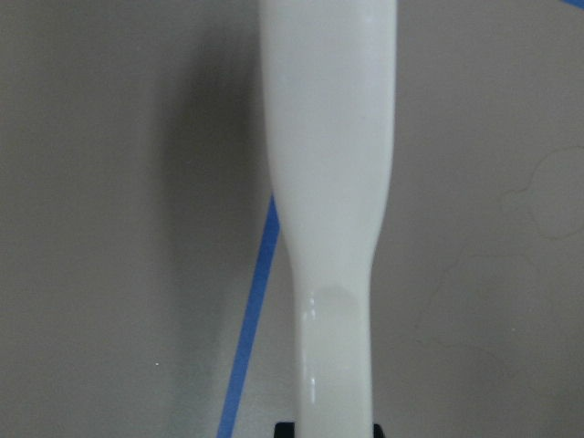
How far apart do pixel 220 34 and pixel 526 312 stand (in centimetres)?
29.1

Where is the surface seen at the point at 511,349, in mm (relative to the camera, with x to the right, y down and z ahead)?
(167, 102, 323)

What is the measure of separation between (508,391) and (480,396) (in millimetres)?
25

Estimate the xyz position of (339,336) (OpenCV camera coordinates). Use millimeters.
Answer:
(15, 37, 133)

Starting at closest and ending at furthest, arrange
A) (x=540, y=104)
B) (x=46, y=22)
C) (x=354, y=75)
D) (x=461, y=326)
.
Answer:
(x=354, y=75) < (x=46, y=22) < (x=540, y=104) < (x=461, y=326)

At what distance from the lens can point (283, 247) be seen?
0.274 meters

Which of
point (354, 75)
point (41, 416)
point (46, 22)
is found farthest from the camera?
point (41, 416)

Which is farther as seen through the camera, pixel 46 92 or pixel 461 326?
pixel 461 326

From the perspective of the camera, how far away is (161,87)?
24.2cm

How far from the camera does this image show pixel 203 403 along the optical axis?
0.283 m

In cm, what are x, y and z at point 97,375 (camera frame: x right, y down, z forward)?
(-12.4, 10.0, 26.6)

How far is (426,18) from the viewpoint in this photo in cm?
26.2

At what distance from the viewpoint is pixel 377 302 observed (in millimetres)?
294

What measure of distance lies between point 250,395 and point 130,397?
0.078 m

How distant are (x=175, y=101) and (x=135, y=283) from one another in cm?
11.3

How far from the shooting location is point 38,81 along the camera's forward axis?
0.754 ft

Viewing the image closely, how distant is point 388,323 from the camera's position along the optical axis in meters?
0.299

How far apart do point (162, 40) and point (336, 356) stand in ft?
0.648

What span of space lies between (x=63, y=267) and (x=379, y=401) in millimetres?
233

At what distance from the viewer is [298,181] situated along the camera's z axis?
13.0 cm

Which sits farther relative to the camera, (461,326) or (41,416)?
(461,326)

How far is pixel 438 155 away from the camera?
0.281 meters

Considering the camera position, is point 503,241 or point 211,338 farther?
point 503,241
